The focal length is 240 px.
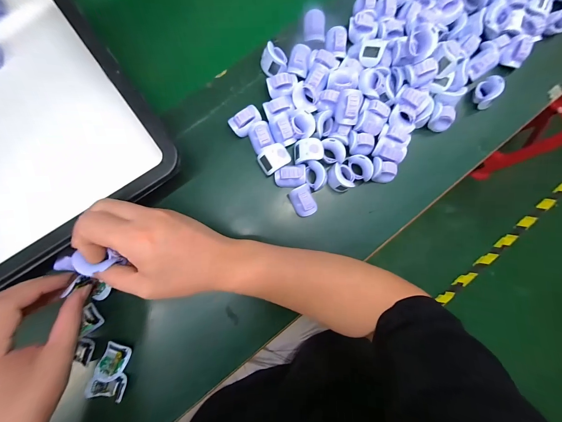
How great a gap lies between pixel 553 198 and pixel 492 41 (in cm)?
136.0

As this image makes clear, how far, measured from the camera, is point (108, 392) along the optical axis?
0.987ft

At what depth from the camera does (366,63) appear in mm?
327

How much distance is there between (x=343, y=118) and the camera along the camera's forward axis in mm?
314

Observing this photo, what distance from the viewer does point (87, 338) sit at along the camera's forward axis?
30.7cm

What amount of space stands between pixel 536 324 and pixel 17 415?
234.1cm

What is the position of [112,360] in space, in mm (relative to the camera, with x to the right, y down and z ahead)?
(-208, 185, 300)

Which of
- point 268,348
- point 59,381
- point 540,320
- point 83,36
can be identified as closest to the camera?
point 59,381

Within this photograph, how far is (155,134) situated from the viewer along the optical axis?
0.263 metres

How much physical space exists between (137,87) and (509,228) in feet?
5.101

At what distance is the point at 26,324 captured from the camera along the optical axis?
0.252m

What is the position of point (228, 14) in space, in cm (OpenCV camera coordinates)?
(-15.7, -59.0, 73.0)

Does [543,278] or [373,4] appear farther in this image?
[543,278]

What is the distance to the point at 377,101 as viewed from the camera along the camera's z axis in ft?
1.085

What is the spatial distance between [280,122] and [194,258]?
0.202 metres

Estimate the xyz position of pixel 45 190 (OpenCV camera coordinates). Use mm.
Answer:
(-404, -35, 417)

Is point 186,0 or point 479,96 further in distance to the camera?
point 186,0

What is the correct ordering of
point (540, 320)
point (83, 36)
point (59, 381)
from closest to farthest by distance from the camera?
point (59, 381), point (83, 36), point (540, 320)

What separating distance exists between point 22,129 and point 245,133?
342 millimetres

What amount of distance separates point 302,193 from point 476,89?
1.016 feet

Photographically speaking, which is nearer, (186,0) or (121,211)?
(121,211)

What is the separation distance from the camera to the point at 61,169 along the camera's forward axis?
436 mm

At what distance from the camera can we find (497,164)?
3.532 feet
